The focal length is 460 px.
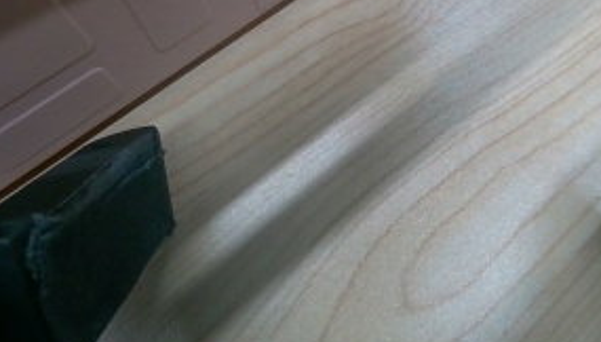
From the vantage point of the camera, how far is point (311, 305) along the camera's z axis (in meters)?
0.090

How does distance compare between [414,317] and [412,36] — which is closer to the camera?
[414,317]

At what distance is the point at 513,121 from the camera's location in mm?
99

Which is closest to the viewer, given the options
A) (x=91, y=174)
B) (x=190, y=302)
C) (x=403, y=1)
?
(x=91, y=174)

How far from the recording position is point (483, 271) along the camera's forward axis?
0.089 m

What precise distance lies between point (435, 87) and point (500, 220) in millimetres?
34

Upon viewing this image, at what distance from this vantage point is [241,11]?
103mm

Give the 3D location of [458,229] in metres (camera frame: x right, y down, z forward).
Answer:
(0.033, 0.012, 0.092)

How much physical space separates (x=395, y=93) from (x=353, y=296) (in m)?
0.046

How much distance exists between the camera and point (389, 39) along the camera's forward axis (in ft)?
0.360

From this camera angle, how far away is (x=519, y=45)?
0.347 ft

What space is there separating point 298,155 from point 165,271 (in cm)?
3.6

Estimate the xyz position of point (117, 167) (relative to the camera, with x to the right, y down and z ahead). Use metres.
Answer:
(-0.027, -0.001, 0.073)

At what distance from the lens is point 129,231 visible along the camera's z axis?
2.96 inches

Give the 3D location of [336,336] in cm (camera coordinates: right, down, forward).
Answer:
(0.7, 3.1, 8.8)

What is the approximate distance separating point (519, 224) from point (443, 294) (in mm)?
22

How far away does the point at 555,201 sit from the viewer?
0.092 m

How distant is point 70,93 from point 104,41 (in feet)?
0.041

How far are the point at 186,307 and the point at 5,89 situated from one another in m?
0.049

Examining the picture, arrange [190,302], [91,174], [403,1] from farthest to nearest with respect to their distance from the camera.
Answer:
[403,1] → [190,302] → [91,174]

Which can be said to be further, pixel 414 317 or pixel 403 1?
pixel 403 1

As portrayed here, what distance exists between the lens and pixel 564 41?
0.105 metres
